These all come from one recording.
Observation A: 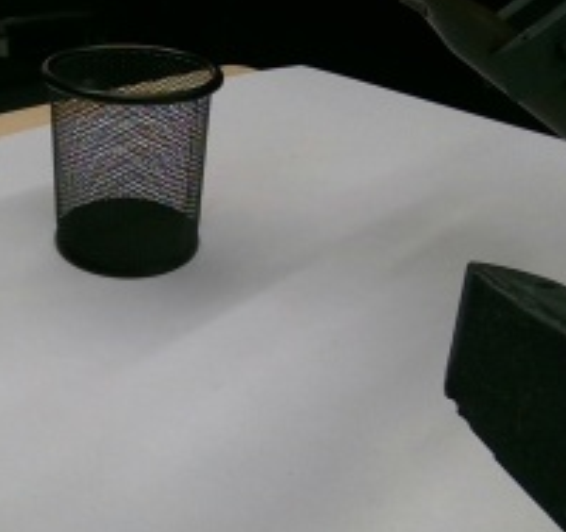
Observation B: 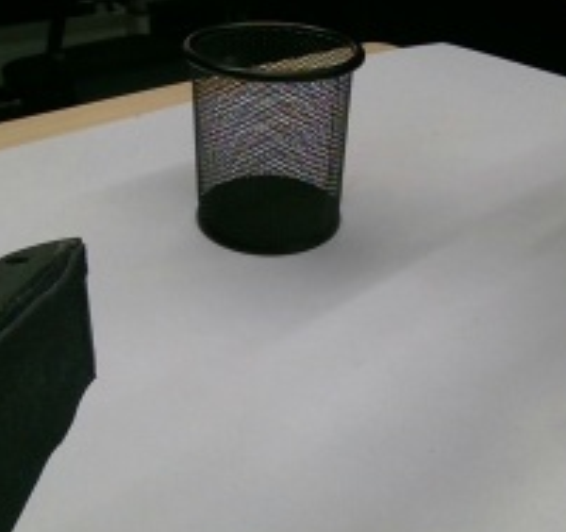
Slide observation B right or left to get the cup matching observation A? left
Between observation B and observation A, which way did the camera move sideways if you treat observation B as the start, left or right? right
